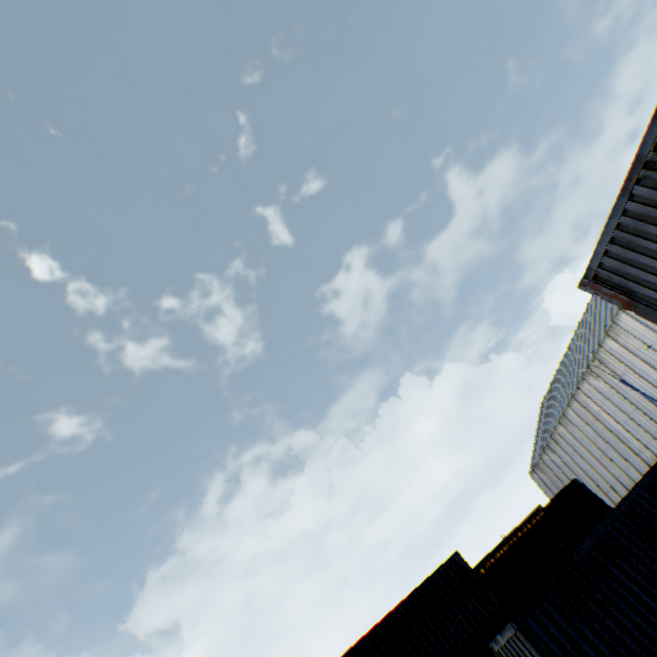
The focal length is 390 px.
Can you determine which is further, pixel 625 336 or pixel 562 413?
pixel 562 413

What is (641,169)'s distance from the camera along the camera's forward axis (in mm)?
6885

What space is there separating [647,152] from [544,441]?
4837 cm

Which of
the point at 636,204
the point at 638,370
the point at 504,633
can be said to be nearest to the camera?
the point at 636,204

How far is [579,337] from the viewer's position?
149ft

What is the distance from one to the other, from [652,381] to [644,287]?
3203 cm

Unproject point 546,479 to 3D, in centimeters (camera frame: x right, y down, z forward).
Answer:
(2680, 1841, 4806)

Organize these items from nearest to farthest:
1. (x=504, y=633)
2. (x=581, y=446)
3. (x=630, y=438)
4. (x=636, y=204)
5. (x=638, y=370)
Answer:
(x=636, y=204)
(x=504, y=633)
(x=638, y=370)
(x=630, y=438)
(x=581, y=446)

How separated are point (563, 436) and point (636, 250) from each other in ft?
141

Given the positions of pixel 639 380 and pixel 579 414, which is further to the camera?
pixel 579 414

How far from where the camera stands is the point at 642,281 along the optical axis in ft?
25.1

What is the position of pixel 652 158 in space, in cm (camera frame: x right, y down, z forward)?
(567, -296, 669)

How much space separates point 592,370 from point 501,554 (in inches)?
844

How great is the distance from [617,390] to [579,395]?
4465mm

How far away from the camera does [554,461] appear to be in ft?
150

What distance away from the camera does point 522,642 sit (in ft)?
31.3

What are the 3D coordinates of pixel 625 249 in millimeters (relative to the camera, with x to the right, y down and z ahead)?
(5903, -1571, 7643)

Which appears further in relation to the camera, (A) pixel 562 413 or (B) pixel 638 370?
(A) pixel 562 413

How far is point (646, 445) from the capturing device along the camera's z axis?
34036 mm

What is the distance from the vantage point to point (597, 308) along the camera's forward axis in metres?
40.6

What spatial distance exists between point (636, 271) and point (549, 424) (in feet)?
153

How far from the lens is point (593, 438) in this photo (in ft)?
129

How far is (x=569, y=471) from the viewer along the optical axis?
43869 millimetres
